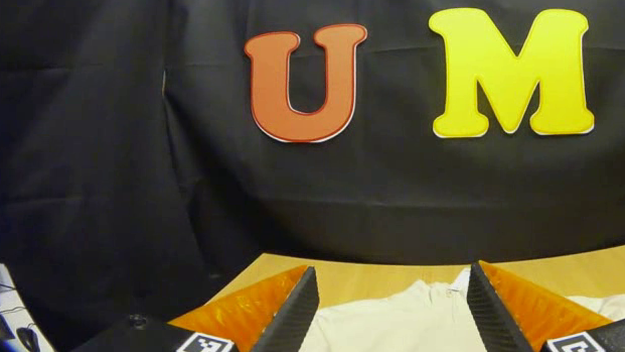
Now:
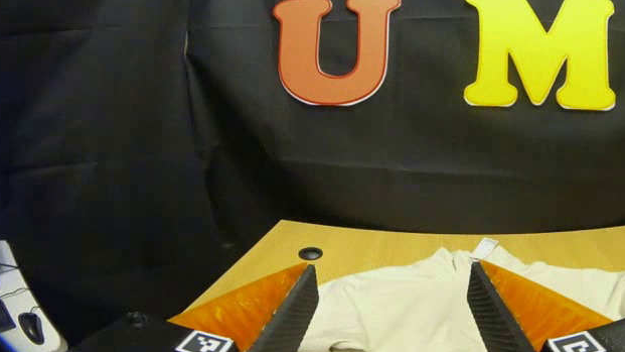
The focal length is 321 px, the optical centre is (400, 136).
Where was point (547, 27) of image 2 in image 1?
[516, 51]
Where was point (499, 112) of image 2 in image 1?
[471, 142]
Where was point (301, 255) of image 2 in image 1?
hidden
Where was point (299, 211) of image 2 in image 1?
[279, 245]
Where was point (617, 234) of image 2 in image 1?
[606, 256]
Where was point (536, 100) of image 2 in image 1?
[509, 128]
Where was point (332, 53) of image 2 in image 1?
[302, 90]
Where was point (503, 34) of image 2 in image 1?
[471, 62]
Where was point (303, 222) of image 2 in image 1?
[284, 255]
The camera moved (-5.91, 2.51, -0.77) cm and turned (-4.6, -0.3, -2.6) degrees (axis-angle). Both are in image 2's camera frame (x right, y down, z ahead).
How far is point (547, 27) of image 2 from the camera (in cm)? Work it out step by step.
Same point in image 1: (516, 51)
Lens distortion: too large to triangulate
Depth by eye ≈ 59.4 cm
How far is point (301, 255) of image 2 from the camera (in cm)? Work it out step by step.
Same point in image 1: hidden, so can't triangulate
Depth by eye ≈ 63.6 cm
